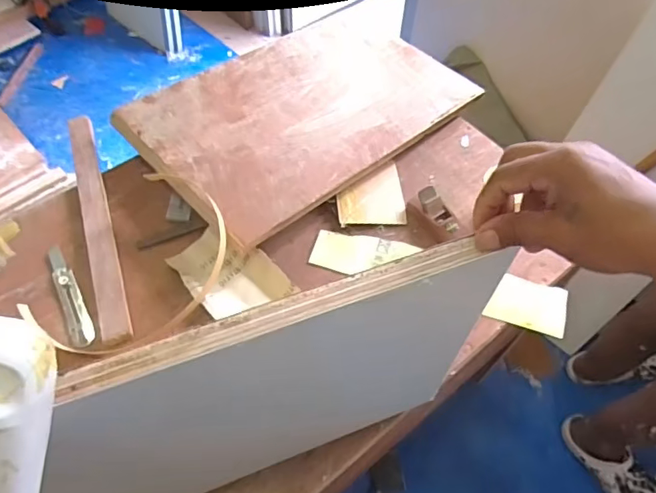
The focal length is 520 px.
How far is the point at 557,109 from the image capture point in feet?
4.494

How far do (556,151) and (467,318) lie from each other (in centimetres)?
45.7

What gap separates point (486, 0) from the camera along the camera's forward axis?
4.515 ft

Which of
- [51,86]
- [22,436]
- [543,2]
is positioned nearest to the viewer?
[22,436]

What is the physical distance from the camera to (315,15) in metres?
2.234

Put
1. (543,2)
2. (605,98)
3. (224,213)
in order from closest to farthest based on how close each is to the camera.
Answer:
(224,213)
(605,98)
(543,2)

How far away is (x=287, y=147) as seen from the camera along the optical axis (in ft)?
2.773

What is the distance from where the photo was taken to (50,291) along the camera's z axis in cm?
74.9

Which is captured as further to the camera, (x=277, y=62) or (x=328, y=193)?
(x=277, y=62)

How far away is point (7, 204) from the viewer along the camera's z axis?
1713 millimetres

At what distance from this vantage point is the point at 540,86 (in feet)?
4.510

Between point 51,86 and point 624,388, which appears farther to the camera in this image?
point 51,86

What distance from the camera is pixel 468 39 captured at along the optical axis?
1461mm

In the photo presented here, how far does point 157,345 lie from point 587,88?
128.7cm

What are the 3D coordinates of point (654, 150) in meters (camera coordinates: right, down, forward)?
(0.693, -0.203, 1.101)

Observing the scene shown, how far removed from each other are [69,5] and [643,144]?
2.270 metres

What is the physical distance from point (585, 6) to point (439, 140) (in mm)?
577

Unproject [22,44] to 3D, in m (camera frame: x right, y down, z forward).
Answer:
(-1.222, -0.804, 2.073)

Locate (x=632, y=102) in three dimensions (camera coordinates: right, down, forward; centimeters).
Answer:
(64.6, -30.4, 110.1)

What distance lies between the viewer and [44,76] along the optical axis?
205.6 cm

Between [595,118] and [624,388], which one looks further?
[624,388]

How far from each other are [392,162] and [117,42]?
6.044 feet

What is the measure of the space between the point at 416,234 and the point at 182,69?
5.640 feet
